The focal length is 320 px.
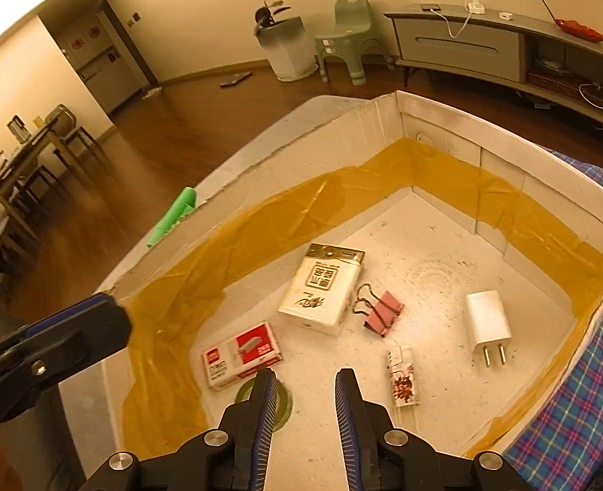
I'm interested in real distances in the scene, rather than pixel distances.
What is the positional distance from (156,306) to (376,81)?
1849 millimetres

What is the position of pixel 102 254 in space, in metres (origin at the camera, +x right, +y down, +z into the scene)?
(-1.069, 0.008, 1.471)

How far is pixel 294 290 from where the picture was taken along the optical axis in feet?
0.880

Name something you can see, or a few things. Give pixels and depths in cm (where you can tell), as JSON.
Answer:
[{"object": "small printed bottle", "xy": [402, 379], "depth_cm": 20.3}, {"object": "white box", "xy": [577, 193]}, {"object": "white packet", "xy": [322, 289], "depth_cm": 26.0}, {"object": "red-and-white staple box", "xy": [240, 356], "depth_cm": 25.6}, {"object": "pink binder clip", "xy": [381, 310], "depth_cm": 24.5}, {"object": "white charger plug", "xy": [488, 325], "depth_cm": 19.6}]

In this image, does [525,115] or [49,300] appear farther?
[49,300]

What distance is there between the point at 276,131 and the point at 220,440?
1.778ft

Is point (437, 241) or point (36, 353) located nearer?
point (36, 353)

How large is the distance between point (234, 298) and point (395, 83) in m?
1.732

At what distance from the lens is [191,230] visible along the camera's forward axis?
9.10 inches

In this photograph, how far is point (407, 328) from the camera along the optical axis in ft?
0.785

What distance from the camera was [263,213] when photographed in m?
0.258

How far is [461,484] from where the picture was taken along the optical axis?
2.13 inches

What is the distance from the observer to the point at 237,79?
2.584 metres

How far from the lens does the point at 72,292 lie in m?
1.380

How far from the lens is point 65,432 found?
0.281 meters

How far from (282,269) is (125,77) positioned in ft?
18.296

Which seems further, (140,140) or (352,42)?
(140,140)

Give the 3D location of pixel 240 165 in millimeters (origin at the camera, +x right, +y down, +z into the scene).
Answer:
(-100, -133, 506)
